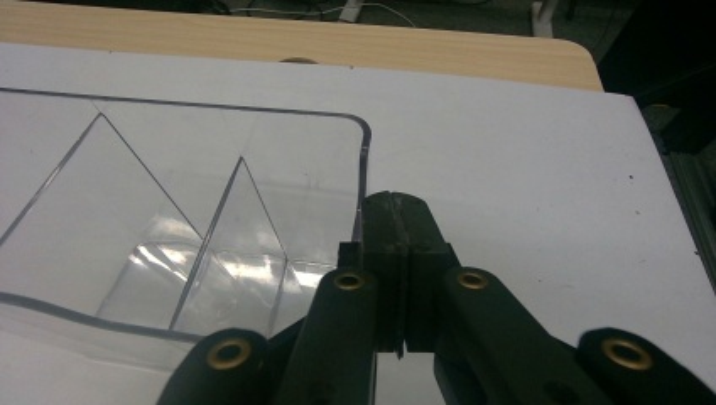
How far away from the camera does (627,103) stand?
0.252 meters

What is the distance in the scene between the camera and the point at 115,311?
0.594 feet

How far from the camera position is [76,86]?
10.96 inches

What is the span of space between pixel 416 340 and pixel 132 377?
0.146 meters

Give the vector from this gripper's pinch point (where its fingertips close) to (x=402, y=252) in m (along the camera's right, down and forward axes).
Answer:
(0.001, 0.004, -0.033)

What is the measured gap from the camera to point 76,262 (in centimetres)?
19.5

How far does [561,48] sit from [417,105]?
0.169 meters

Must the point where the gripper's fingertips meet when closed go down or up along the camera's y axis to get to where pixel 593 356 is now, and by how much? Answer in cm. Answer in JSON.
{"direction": "down", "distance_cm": 1.7}

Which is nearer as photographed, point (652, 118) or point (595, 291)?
point (595, 291)

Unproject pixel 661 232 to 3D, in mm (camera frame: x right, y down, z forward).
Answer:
(163, 16, 196)

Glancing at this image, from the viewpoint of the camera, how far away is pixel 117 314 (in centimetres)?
18.0

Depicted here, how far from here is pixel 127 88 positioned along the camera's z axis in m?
0.275

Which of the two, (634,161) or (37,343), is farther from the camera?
(634,161)

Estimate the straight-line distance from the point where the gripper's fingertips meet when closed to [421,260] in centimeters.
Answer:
3.5

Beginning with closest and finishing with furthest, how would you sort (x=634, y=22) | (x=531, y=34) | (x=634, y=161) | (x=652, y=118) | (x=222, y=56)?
(x=634, y=161) → (x=222, y=56) → (x=634, y=22) → (x=652, y=118) → (x=531, y=34)

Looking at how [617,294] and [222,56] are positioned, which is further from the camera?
[222,56]

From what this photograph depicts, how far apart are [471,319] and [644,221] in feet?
0.642

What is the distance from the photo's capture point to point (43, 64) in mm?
296

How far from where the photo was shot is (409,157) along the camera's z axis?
0.753 ft

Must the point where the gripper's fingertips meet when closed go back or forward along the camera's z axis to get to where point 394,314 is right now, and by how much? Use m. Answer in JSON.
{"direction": "back", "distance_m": 0.031}

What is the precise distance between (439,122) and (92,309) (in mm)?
225

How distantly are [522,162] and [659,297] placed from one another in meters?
0.097

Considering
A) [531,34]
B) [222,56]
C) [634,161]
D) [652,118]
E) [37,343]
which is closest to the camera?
[37,343]

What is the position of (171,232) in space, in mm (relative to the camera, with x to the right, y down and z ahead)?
(-105, 17, 207)

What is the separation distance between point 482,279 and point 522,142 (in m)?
0.190

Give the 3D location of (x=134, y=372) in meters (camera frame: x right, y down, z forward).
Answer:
(-0.100, 0.076, 0.163)

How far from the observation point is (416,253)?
0.255 feet
